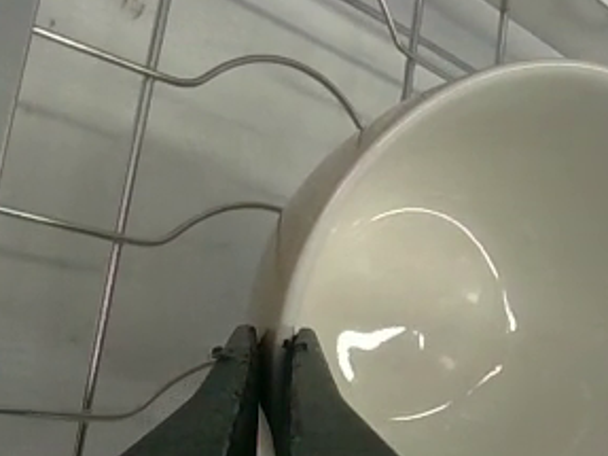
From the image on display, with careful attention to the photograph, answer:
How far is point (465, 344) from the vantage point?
184mm

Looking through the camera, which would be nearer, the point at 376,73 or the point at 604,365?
the point at 604,365

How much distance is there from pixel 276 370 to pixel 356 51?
189 millimetres

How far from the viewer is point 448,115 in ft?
0.505

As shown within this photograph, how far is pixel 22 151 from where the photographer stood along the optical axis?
21.4 cm

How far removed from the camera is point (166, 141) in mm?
243

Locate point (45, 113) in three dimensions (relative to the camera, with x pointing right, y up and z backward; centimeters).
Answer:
(-6.8, 3.0, -21.9)

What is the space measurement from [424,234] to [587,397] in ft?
0.169

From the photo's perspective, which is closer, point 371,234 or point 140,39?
point 371,234

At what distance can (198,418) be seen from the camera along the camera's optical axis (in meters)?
0.105

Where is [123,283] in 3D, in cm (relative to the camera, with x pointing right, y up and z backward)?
(-5.0, -1.5, -23.0)

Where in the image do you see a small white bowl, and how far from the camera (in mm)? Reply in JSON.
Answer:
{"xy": [515, 291], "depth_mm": 186}

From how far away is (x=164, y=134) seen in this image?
0.796 feet

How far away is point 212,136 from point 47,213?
59 millimetres

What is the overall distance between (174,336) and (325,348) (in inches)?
3.16

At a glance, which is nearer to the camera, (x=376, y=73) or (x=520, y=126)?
(x=520, y=126)

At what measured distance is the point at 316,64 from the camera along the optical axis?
0.934 feet

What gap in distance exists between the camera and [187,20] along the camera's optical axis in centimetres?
25.1
